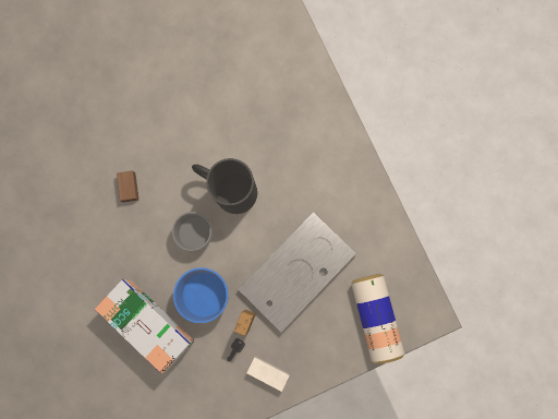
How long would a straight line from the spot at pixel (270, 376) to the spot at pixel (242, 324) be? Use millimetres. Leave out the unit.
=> 114
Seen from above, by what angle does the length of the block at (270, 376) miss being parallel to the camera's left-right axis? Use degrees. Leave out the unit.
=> 27
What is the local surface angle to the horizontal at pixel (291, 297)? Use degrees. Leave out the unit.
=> 0
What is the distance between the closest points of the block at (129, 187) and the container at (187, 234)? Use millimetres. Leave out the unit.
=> 80
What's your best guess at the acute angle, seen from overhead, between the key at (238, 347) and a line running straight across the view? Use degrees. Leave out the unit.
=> 56
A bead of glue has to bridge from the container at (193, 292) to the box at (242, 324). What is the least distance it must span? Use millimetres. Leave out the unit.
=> 28
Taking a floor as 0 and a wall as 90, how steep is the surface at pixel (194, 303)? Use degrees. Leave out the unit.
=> 1
